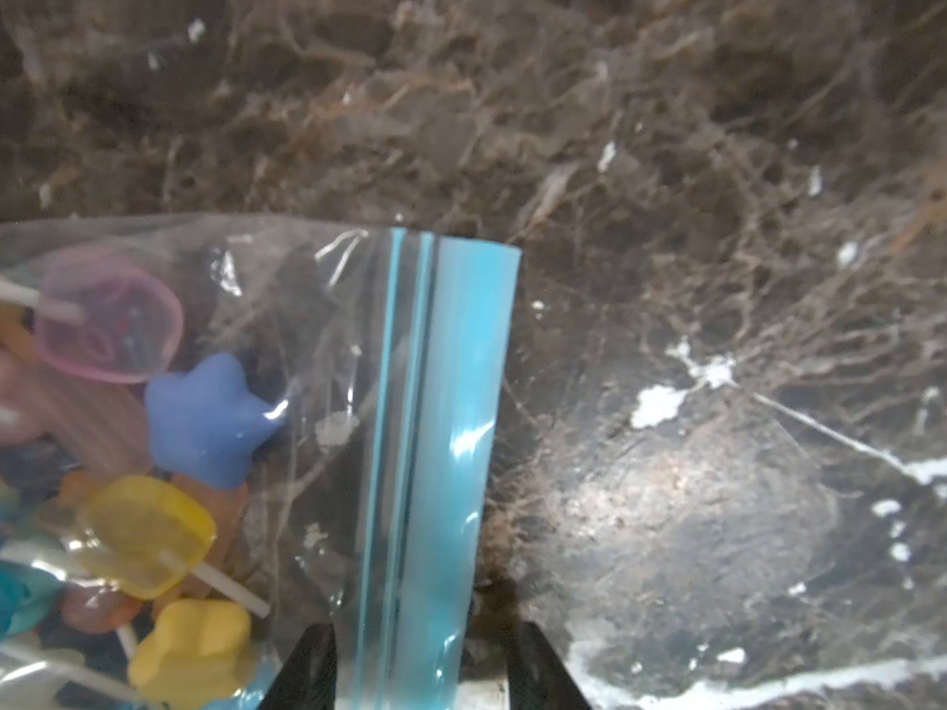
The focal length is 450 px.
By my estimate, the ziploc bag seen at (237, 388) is 0.086 meters from the camera.
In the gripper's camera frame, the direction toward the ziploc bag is up.
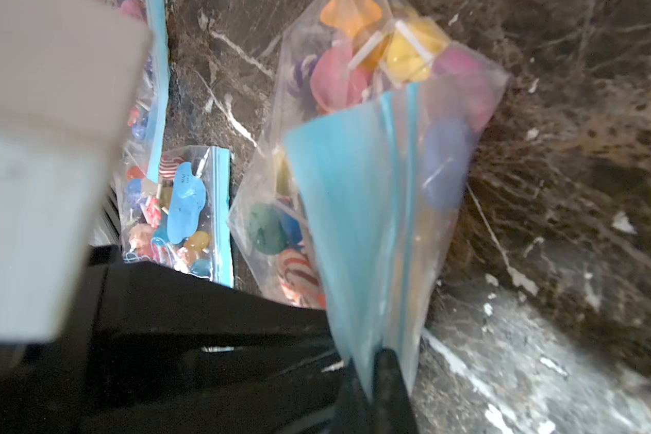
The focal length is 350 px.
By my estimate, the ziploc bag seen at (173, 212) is 0.265 meters from the camera.
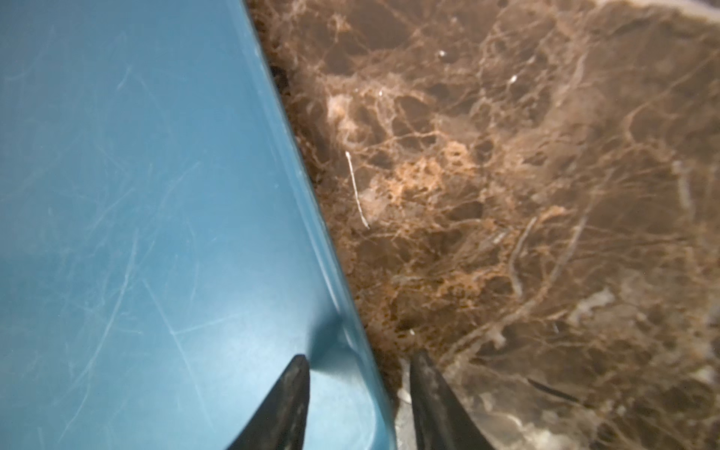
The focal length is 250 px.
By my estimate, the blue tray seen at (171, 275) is 0.110 meters from the camera.
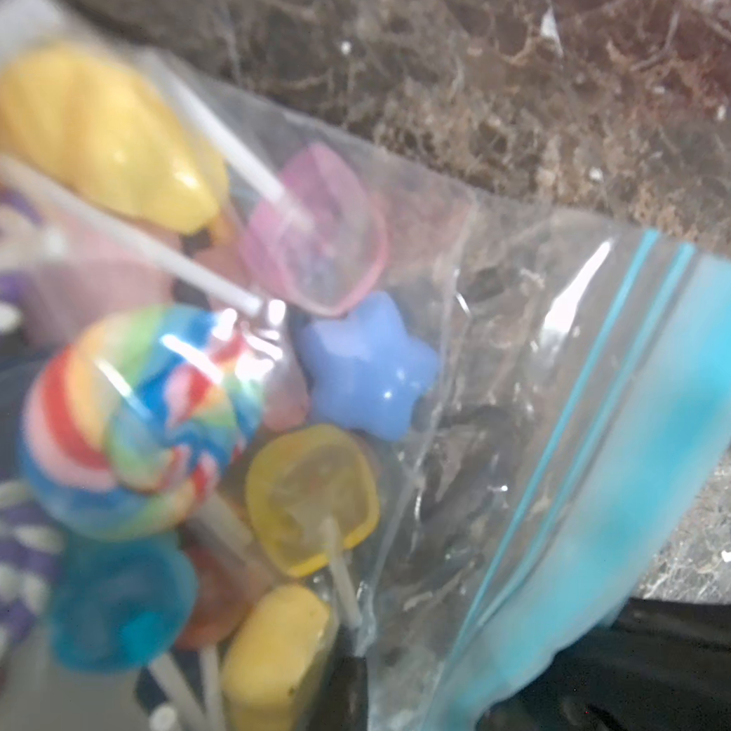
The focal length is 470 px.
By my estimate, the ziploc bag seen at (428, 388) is 0.094 meters from the camera.
